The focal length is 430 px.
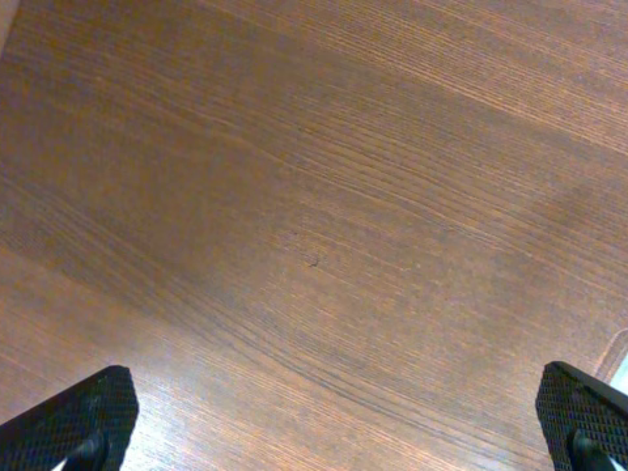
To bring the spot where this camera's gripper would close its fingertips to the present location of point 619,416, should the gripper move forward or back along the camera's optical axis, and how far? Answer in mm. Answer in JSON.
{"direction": "back", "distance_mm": 29}

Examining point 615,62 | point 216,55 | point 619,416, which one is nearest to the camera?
point 619,416

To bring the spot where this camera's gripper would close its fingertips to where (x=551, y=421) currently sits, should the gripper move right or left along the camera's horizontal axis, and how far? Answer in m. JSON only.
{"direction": "right", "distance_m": 0.046}

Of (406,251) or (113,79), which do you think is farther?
(113,79)

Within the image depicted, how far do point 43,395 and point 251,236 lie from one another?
10.00 inches

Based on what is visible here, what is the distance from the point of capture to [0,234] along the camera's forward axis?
0.423 metres

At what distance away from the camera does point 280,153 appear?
0.369 m

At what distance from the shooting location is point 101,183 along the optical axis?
402 millimetres

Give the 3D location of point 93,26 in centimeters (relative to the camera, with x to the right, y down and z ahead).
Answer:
(-20.5, -19.5, 40.6)

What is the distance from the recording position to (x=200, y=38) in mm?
385

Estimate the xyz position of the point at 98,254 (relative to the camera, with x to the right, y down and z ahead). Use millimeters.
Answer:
(-197, 18, 402)

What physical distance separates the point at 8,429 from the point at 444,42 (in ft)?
1.203

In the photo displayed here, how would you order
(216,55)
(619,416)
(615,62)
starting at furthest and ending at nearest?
(216,55), (615,62), (619,416)

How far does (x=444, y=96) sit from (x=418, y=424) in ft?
0.887

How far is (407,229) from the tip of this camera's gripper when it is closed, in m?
0.264

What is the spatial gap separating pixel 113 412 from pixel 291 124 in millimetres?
308

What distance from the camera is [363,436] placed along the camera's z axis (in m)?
0.352

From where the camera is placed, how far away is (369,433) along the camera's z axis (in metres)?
0.351

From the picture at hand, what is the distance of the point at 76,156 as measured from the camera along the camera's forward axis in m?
0.408

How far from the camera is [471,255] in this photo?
13.23 inches

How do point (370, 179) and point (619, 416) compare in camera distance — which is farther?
point (370, 179)

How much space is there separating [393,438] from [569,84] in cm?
32.0

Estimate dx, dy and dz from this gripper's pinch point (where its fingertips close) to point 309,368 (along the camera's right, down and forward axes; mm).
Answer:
(-8, 79, 266)

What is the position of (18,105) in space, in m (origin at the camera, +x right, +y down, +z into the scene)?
(-0.282, -0.125, 0.421)

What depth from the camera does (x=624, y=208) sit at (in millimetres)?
313

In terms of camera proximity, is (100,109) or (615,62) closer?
(615,62)

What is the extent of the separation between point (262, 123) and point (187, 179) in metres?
0.083
